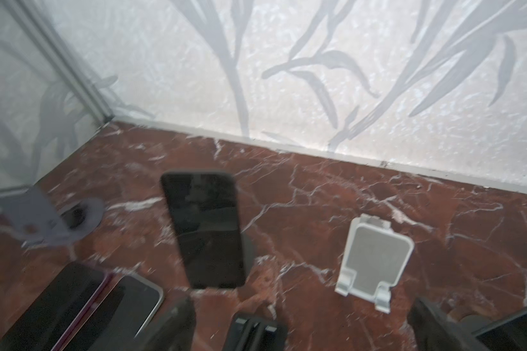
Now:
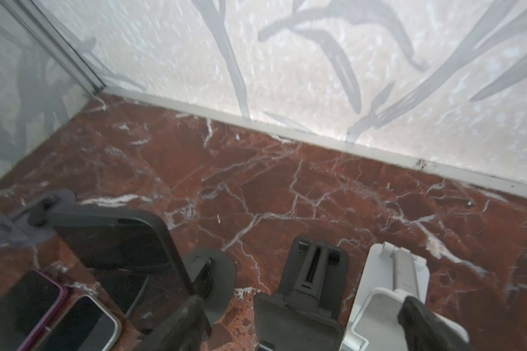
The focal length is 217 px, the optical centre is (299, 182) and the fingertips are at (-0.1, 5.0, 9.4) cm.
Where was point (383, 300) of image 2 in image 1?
[364, 231]
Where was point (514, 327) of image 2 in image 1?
[453, 259]
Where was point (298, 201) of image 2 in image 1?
[297, 193]
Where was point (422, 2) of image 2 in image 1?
[371, 56]
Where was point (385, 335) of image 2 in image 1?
[368, 261]
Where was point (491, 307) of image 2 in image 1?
[438, 250]
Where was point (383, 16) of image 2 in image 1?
[349, 64]
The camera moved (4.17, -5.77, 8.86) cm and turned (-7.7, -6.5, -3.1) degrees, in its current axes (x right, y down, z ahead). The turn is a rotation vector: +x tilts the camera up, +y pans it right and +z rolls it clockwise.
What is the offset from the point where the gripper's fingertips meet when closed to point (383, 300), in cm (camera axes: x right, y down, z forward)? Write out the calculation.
In image 1: (364, 231)
Lens distortion: small
With the camera's turn undone = (364, 231) rotated by (7.7, 6.5, 3.1) degrees = (388, 207)
Shift in y = 207 - 300 = -93 px
Pixels from centre = 207 - 182 = 25 px
Depth = (focal length · move down - pixels from centre · move ahead) / shift = (217 · (-5.77) - 25 · 8.86) / (-93) = (-1252.09 - 221.5) / (-93) = -1473.59 / (-93) = 15.8 cm
Right of the camera ≈ 6.1 cm
Down from the camera ≈ 8.1 cm
From the fingertips = (right, down, depth) - fingertips = (6.1, 8.1, 15.8) - (-0.1, 5.0, 9.4) = (6.2, 3.1, 6.4) cm
Between the fingers? no
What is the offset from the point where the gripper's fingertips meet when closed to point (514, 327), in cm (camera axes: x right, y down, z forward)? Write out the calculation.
In image 1: (453, 259)
Lens distortion: small
With the camera's turn undone = (453, 259) rotated by (7.7, 6.5, 3.1) degrees = (482, 242)
Shift in y = 242 - 327 = -85 px
Pixels from centre = 242 - 182 = 60 px
Depth = (focal length · move down - pixels from centre · move ahead) / shift = (217 · (-5.77) - 60 · 8.86) / (-85) = (-1252.09 - 531.6) / (-85) = -1783.69 / (-85) = 21.0 cm
Right of the camera ≈ 20.9 cm
Down from the camera ≈ 13.2 cm
From the fingertips = (right, down, depth) - fingertips = (20.9, 13.2, 21.0) - (-0.1, 5.0, 9.4) = (21.0, 8.2, 11.6) cm
Between the fingers? no
